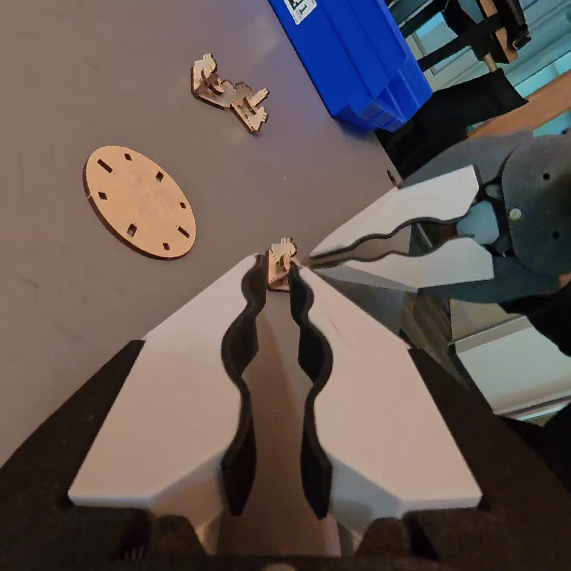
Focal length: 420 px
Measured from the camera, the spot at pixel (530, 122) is 255.6 cm away.
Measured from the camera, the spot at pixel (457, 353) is 317.4 cm away.
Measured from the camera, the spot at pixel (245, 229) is 23.9 cm away.
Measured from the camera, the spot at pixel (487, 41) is 153.7 cm away.
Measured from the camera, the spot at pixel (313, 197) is 35.0 cm away.
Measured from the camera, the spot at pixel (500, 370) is 297.8 cm away.
